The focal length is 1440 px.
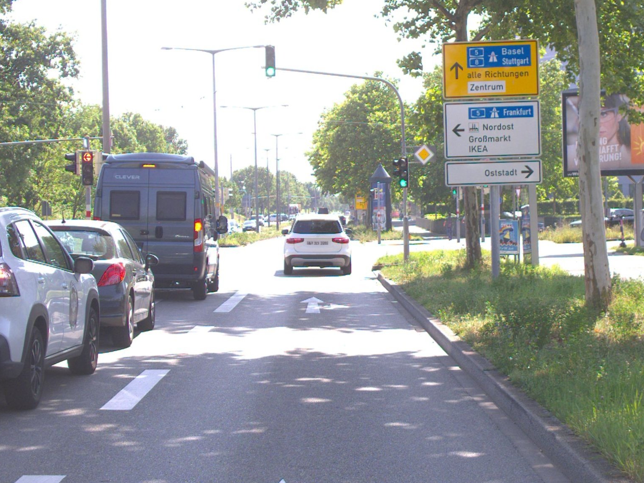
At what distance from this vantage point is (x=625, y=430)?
8169mm

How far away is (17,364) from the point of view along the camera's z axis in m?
10.7

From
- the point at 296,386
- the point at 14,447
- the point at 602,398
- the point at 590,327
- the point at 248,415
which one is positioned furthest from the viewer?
the point at 590,327

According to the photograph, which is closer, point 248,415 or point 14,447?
point 14,447

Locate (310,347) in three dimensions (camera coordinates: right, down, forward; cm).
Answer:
(-14, 124, 1698)

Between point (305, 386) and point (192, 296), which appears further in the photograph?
point (192, 296)

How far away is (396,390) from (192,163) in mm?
13903

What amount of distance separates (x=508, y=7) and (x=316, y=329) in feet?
46.8

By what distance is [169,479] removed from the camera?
27.4 feet

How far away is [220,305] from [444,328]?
23.2 feet

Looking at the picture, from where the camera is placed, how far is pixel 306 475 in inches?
335

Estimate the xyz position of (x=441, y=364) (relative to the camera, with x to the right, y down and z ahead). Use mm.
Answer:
(1259, 1288, 15223)

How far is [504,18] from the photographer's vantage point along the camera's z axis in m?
36.6

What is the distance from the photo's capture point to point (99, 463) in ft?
29.1

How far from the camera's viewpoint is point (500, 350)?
1481cm

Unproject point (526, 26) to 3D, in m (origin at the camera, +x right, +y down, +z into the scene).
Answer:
(4.83, -5.04, 34.01)

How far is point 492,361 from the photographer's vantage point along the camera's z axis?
14.2 metres

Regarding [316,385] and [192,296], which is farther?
[192,296]

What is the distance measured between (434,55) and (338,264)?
7.15 metres

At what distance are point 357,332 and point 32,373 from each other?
29.3ft

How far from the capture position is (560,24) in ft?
101

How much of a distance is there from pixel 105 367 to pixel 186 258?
39.6ft

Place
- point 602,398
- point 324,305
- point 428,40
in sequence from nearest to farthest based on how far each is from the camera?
point 602,398 → point 324,305 → point 428,40
